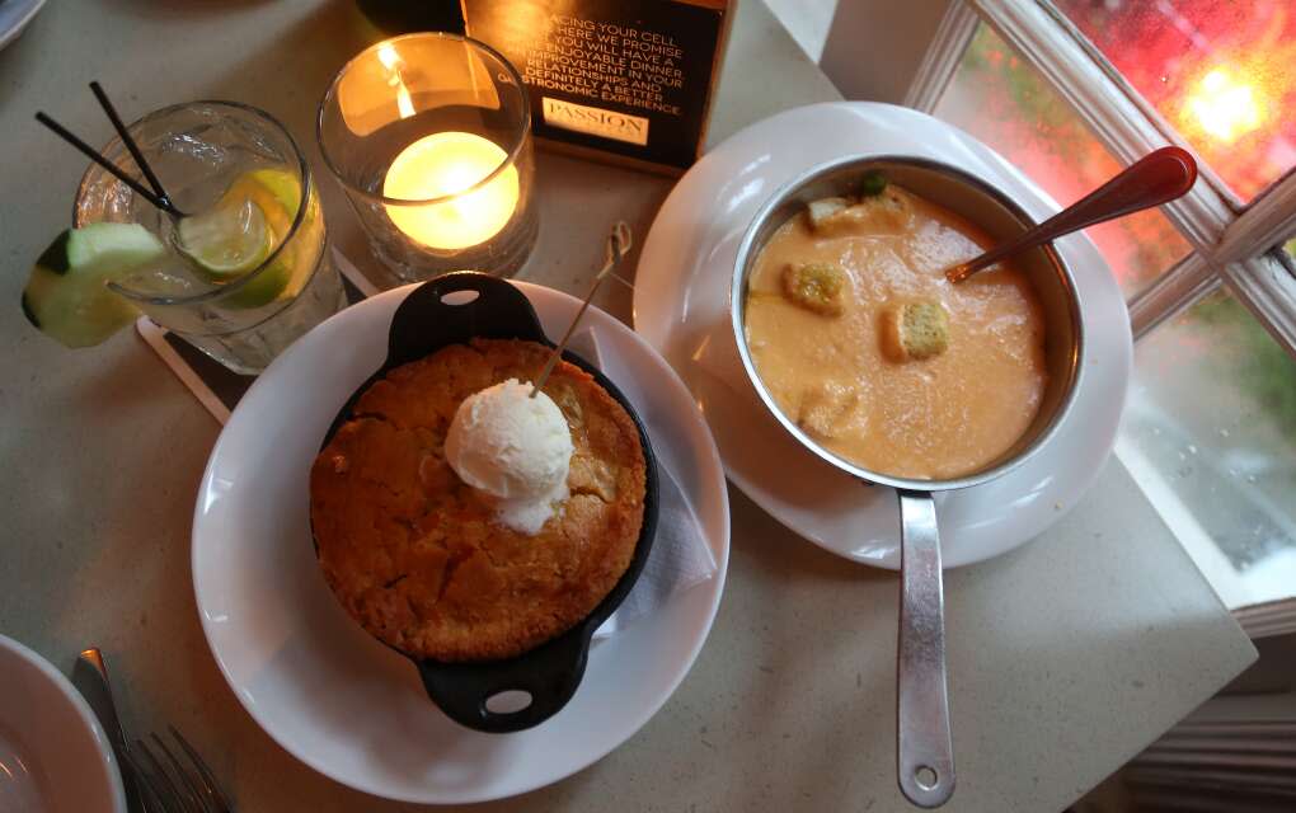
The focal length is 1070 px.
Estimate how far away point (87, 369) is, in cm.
53.7
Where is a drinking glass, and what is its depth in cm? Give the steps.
Position in the image: (197, 187)
Opposite edges: (158, 112), (282, 348)
Size in pixels = sqrt((282 - 158)^2 + (348 - 112)^2) = 267 px
Actual size ≈ 12.3 cm
Depth = focal length * actual size / size in pixels = 1070 * 12.3 / 267 = 49.3 cm
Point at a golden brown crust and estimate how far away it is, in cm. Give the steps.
Position in the image: (454, 535)
Opposite edges: (317, 537), (643, 485)
Size in pixels = sqrt((643 - 317)^2 + (537 - 485)^2) = 330 px
Actual size ≈ 13.9 cm
Depth = focal length * actual size / size in pixels = 1070 * 13.9 / 330 = 45.1 cm
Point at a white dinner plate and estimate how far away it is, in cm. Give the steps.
Position in the image: (352, 668)
Opposite edges: (193, 555), (710, 618)
Size in pixels = sqrt((710 - 193)^2 + (618 - 555)^2) = 521 px
Actual size ≈ 22.5 cm
Depth = focal length * actual size / size in pixels = 1070 * 22.5 / 521 = 46.2 cm
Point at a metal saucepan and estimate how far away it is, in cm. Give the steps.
Position in the image: (916, 493)
Opposite edges: (921, 161), (937, 804)
Size in pixels = sqrt((937 - 921)^2 + (804 - 161)^2) = 643 px
Actual size ≈ 28.8 cm
Depth = focal length * actual size / size in pixels = 1070 * 28.8 / 643 = 47.9 cm
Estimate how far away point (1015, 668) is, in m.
0.52
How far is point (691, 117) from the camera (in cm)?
55.2
